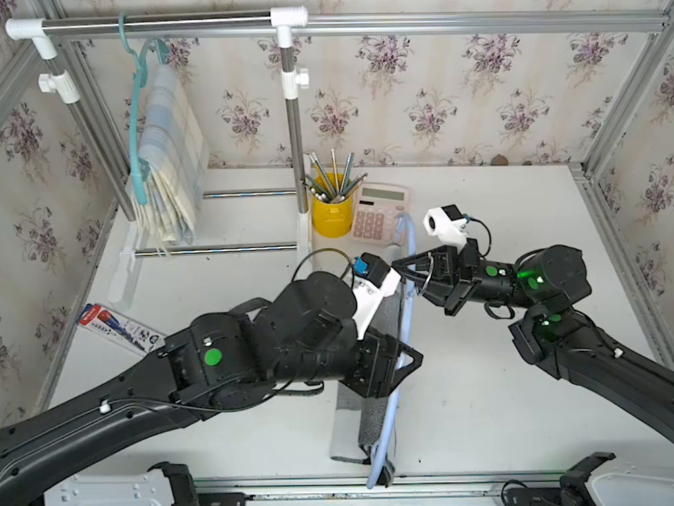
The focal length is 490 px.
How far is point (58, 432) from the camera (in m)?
0.403
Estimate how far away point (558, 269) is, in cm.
57.0
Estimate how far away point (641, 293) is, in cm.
105.8
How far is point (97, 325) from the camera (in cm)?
93.8
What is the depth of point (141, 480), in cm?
60.5
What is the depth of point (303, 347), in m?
0.461
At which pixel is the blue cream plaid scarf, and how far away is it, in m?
(174, 161), 0.849 m
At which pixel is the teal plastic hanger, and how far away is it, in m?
(142, 168), 0.775 m
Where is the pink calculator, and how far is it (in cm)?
(376, 206), 112.5 cm
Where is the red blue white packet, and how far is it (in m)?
(102, 321), 0.947 m
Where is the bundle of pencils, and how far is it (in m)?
(333, 184), 1.070 m
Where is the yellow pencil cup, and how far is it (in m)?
(329, 220), 1.035 m
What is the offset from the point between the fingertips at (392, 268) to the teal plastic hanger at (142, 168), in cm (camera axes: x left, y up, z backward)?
38.0, 14.3, -13.6
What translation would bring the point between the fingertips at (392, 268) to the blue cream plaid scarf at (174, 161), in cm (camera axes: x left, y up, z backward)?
35.5, 16.1, -21.0
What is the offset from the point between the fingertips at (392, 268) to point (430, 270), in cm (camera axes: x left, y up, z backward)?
-5.4, -0.5, -3.1
